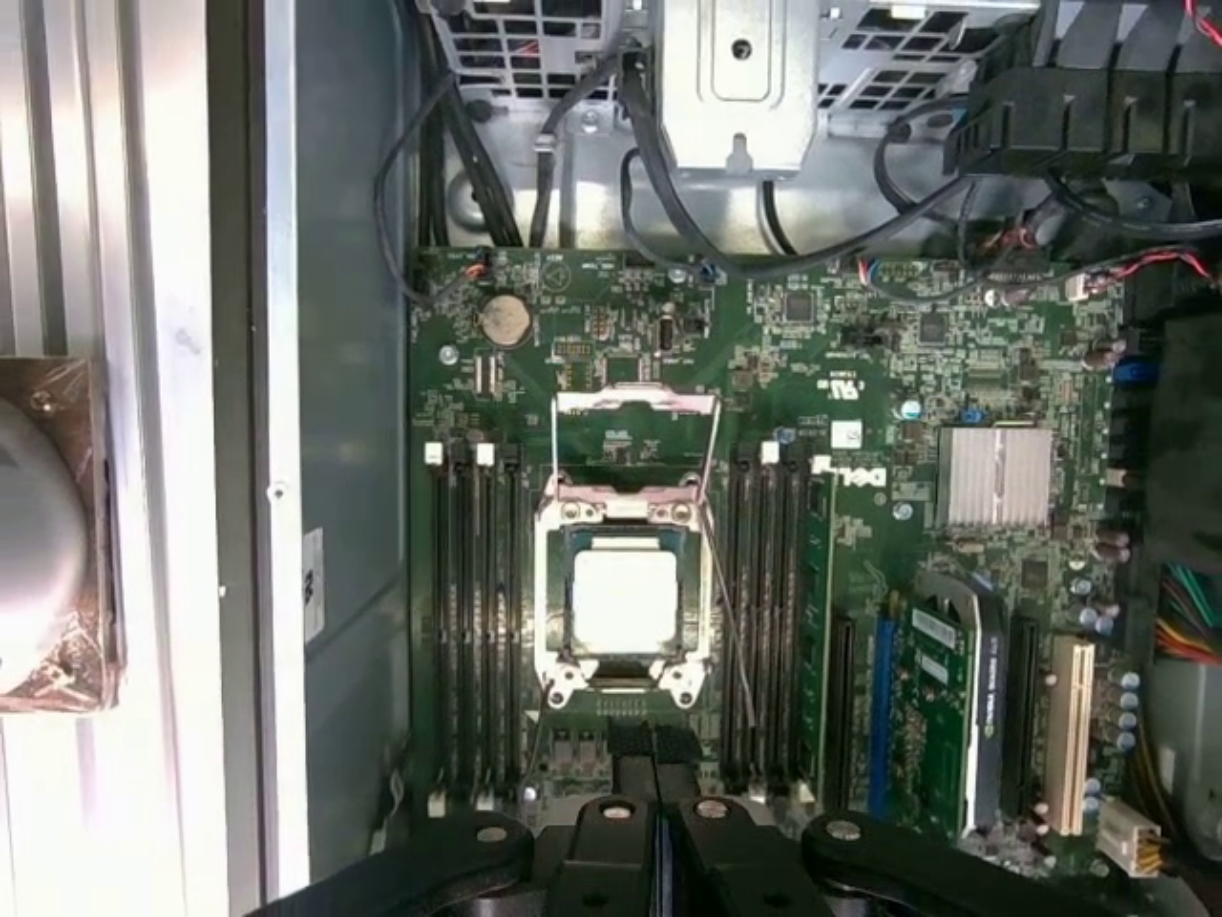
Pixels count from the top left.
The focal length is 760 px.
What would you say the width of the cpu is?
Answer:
44 millimeters
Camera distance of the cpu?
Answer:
319 millimeters
